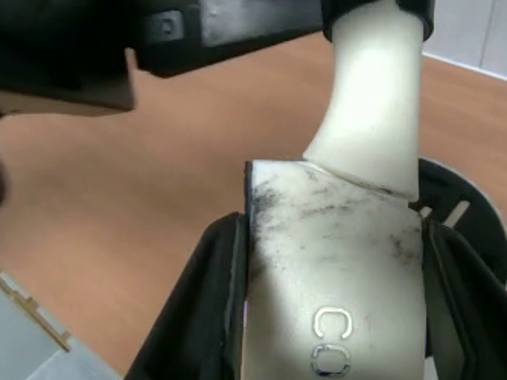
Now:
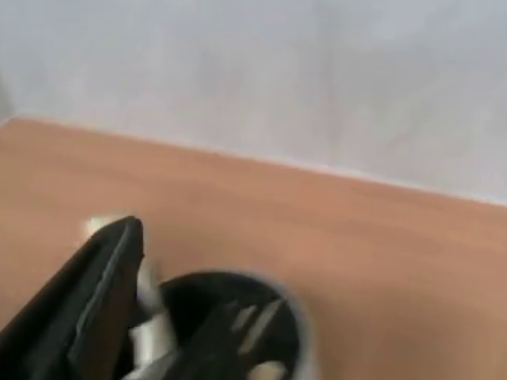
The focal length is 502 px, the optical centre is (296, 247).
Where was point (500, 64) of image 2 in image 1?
out of view
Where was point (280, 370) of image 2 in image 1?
hidden
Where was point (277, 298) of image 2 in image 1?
[467, 198]
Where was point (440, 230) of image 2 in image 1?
out of view
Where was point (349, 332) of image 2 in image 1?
hidden
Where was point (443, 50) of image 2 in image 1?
out of view
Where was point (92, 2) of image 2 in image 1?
out of view
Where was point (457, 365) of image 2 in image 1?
out of view
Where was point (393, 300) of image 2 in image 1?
out of view
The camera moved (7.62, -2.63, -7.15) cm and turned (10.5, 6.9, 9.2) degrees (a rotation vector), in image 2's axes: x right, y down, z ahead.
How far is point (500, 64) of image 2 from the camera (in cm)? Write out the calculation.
Match in image 1: out of view, so can't triangulate
Depth ≈ 59.5 cm
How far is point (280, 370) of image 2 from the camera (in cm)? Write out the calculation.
Match in image 1: hidden, so can't triangulate
Depth ≈ 32.6 cm
